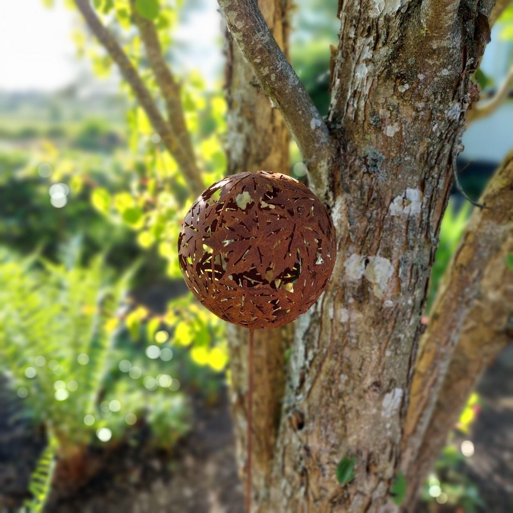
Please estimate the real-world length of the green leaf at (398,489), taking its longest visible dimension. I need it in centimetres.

about 5.2 cm

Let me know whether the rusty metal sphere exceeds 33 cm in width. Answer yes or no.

no

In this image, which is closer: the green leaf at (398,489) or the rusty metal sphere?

the rusty metal sphere

